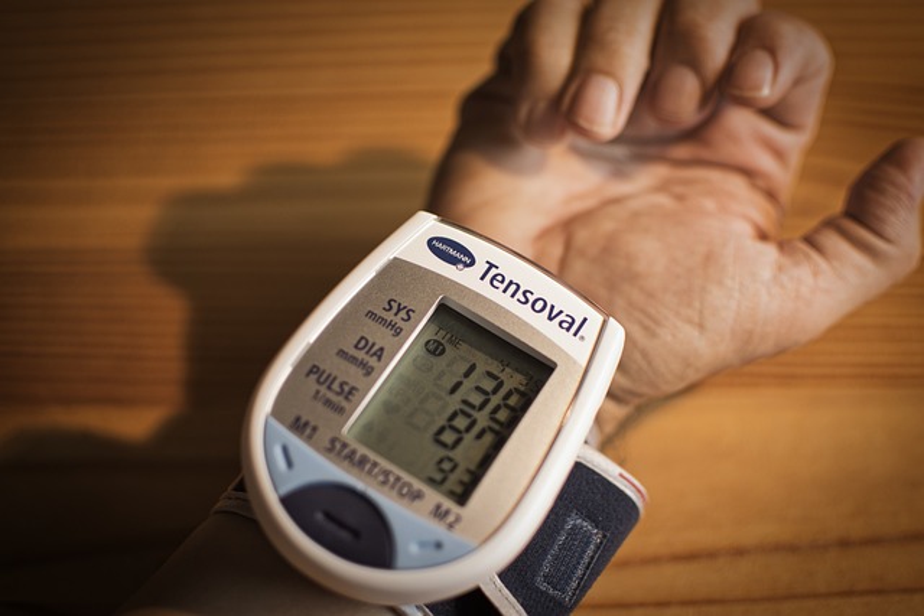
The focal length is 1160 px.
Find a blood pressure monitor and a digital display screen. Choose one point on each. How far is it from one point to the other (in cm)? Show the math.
Blood pressure monitor: pixel (439, 427), depth ≈ 22.0 cm
Digital display screen: pixel (451, 403), depth ≈ 22.3 cm
Difference in the image plane ≈ 0.5 cm
Depth difference = 22.3 − 22.0 = 0.3 cm
Straight-line distance = √(difference in the image plane² + depth difference²) = √(0.5² + 0.3²) = 0.6 cm
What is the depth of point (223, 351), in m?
0.280
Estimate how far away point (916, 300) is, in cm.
28.7
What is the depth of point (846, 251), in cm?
26.2
